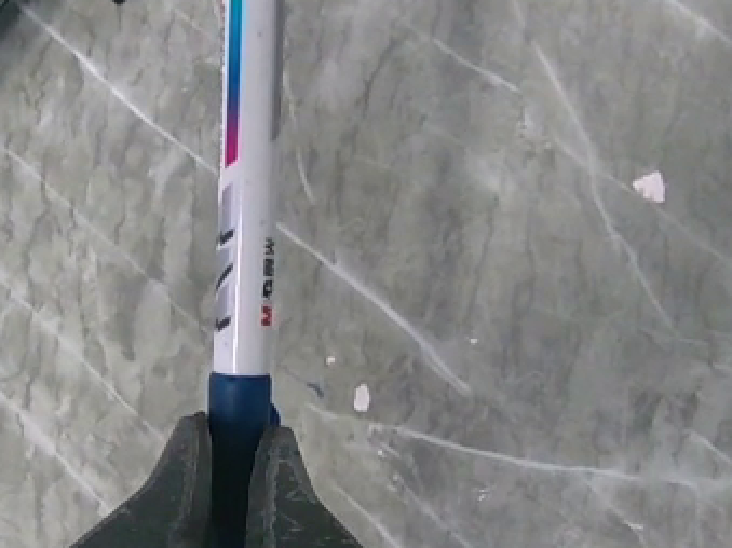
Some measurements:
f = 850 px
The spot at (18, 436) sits 27.0 cm from the camera.
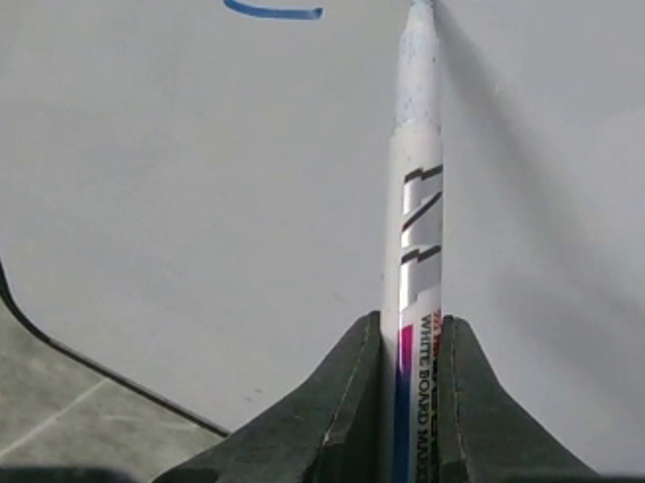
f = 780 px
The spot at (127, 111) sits 22.9 cm from the camera.
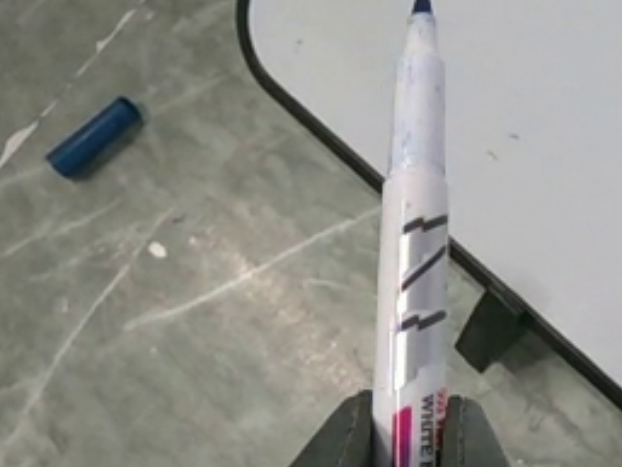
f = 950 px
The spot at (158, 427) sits 36.1 cm from the camera.
